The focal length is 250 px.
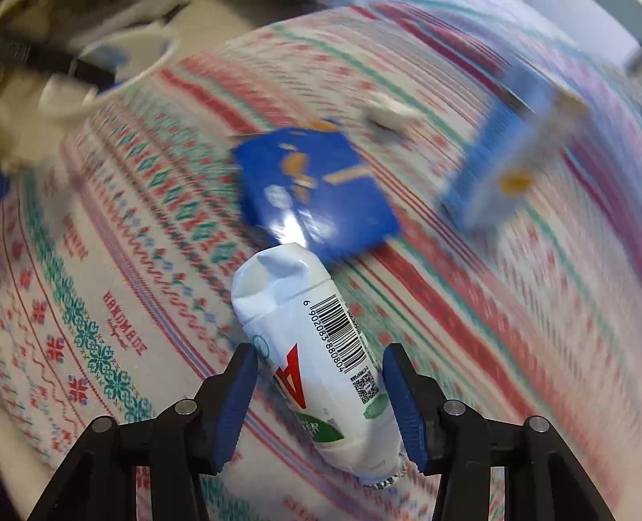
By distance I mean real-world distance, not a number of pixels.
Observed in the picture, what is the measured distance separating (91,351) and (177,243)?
0.076m

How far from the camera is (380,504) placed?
0.339 feet

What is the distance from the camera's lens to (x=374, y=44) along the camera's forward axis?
27.6cm

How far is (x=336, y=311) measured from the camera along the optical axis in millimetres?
96

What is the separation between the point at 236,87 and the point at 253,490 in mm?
272

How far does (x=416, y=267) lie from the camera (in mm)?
155

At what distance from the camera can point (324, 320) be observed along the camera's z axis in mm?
92

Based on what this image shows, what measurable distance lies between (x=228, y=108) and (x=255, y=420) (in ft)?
0.670

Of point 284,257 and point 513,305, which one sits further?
point 513,305

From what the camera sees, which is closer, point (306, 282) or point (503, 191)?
point (306, 282)

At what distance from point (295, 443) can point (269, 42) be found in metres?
0.364

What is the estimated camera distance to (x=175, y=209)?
14.0 cm

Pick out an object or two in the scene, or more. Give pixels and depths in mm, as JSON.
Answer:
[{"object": "crushed white plastic bottle", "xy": [309, 344], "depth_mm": 89}]

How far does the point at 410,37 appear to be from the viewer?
27.7 centimetres

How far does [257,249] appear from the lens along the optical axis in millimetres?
141

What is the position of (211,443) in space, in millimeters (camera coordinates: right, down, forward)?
(-28, 45, 57)

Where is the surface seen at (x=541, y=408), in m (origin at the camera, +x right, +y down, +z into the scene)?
(0.160, 0.103, 0.136)

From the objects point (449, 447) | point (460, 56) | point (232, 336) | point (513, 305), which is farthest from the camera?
point (460, 56)
